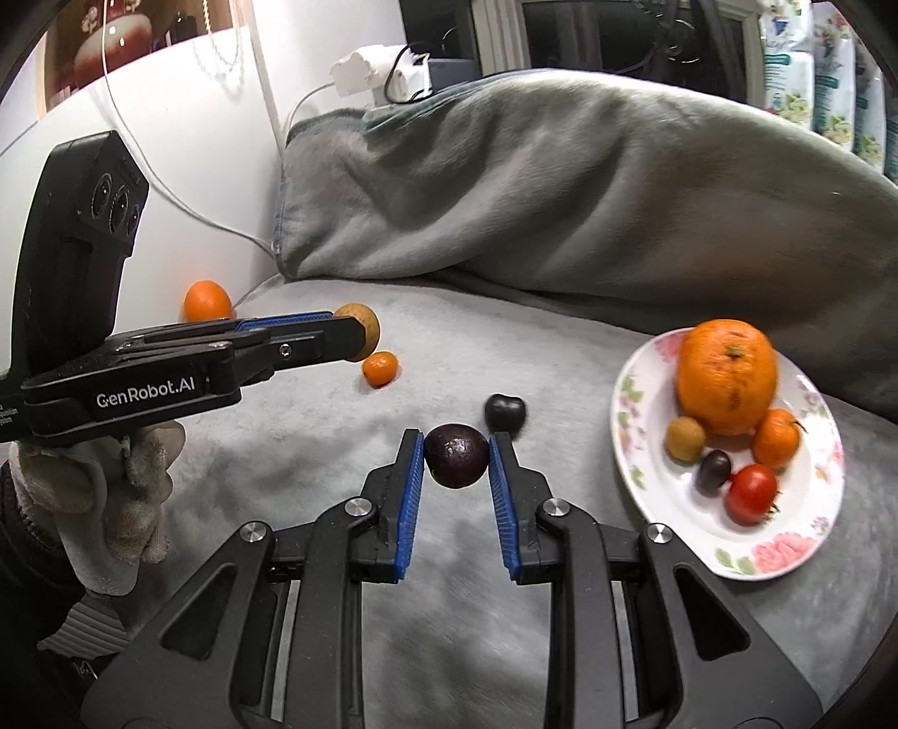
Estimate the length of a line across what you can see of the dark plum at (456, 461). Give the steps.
True size: about 2.4 cm
Opposite edges: (456, 424), (456, 489)
Size in pixels = 489 - 424 = 65 px
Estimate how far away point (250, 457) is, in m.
0.221
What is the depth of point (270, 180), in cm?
40.0
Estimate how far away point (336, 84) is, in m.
0.329
